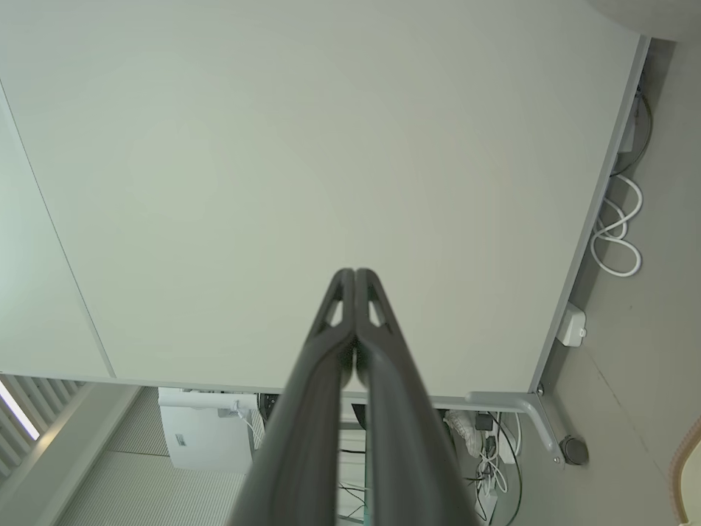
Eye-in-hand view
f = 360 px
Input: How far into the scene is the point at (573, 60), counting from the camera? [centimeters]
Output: About 58.7 cm
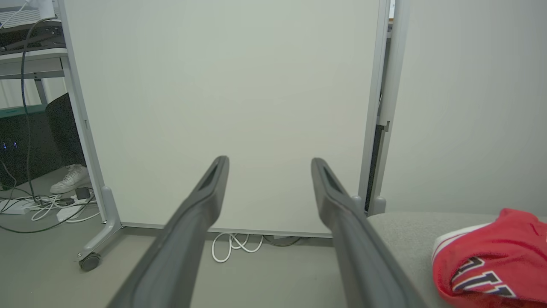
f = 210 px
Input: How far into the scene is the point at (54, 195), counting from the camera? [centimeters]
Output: About 120.5 cm
